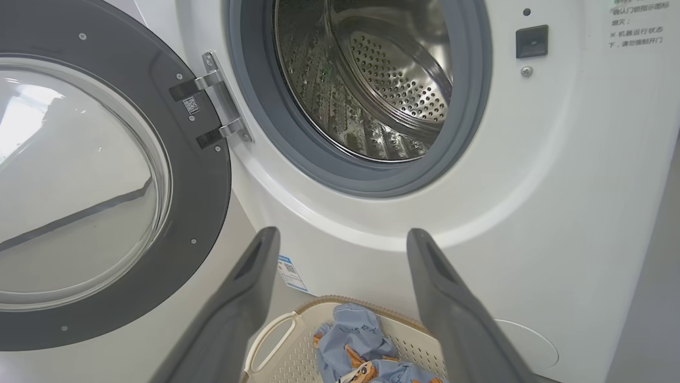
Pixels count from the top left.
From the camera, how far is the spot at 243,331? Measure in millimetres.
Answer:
approx. 76 mm
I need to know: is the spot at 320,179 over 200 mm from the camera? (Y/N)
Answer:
Y
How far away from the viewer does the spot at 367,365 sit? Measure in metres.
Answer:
approx. 0.441 m
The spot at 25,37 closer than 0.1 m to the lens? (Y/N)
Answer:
N
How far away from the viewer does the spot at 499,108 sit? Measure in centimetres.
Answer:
approx. 30.0 cm
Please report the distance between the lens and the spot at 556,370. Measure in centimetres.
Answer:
approx. 42.2 cm
